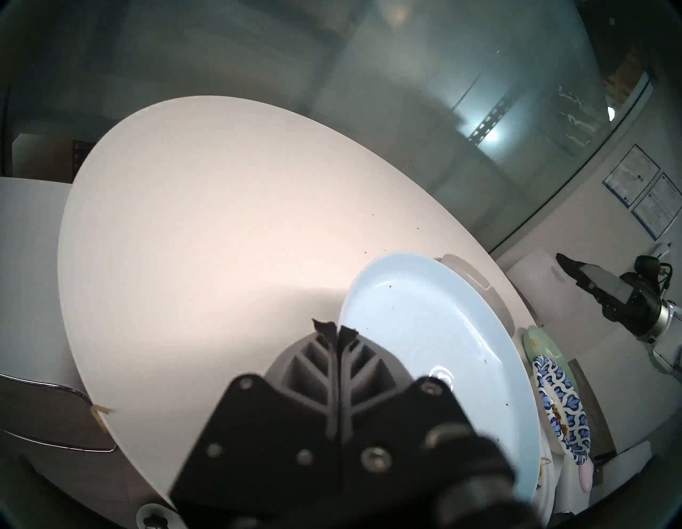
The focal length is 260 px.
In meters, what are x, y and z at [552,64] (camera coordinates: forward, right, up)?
(0.814, 0.886, 0.825)

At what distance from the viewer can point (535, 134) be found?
3.710ft

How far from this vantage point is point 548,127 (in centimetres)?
110.8

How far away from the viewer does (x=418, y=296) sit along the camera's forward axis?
0.730ft

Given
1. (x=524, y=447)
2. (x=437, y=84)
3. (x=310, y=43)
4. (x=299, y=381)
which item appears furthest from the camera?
(x=437, y=84)

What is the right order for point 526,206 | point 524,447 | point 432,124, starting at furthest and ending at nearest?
point 526,206, point 432,124, point 524,447

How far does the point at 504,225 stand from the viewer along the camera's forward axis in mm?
1814

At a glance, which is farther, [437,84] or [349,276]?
[437,84]

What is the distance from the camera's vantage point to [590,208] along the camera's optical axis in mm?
1495

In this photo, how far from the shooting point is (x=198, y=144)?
30.7 cm

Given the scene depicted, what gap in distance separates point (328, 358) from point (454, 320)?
0.555 feet

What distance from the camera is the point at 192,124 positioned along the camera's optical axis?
0.33 meters

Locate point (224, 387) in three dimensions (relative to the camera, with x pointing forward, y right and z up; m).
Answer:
(0.155, -0.072, -0.078)

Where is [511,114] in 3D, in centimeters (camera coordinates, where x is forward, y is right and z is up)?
(99.8, 75.0, 64.6)

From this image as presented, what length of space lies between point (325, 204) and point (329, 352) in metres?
0.31

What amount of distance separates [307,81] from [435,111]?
0.49 meters

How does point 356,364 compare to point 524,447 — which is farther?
point 524,447

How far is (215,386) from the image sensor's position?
0.499 feet

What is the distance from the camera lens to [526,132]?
1101 millimetres

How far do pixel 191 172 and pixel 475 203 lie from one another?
1.54 meters

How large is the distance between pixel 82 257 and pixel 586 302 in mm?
2350

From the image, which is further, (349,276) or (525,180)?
(525,180)

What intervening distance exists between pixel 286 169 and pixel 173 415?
35.4 cm
